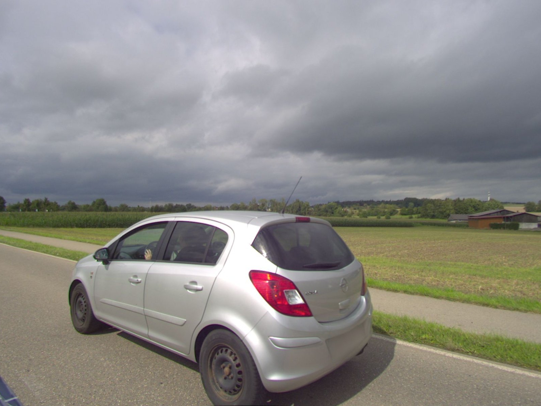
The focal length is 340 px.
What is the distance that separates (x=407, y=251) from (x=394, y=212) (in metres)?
27.7

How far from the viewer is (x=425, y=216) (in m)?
1.94

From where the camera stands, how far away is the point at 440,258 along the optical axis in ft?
77.6

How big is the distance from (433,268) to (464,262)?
5959 mm

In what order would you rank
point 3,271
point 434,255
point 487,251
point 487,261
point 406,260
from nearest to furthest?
point 3,271 < point 406,260 < point 487,261 < point 434,255 < point 487,251

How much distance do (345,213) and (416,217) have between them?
1.34ft

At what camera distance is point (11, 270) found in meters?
8.04

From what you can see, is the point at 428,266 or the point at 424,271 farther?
the point at 428,266

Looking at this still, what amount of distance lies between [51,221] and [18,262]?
164 ft

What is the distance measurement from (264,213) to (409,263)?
63.7 feet

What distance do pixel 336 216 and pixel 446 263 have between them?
20.5 meters

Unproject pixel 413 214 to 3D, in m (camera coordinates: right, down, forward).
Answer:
(0.82, 0.06, 2.00)

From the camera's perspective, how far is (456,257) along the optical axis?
2424 centimetres

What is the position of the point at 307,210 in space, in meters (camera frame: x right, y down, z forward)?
(0.29, 0.06, 2.66)

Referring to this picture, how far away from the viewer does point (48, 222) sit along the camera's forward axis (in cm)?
5127

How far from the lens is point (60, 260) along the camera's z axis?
33.6 ft

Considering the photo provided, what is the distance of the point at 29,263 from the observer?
31.1 ft

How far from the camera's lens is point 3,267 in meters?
8.54

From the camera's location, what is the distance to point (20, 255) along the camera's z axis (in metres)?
11.1

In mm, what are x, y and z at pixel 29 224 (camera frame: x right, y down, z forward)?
(-37074, 3206, 49900)

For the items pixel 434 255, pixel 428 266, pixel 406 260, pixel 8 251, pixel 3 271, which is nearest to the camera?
pixel 3 271

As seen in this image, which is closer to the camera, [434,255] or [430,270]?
[430,270]

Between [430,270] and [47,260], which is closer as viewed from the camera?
[47,260]
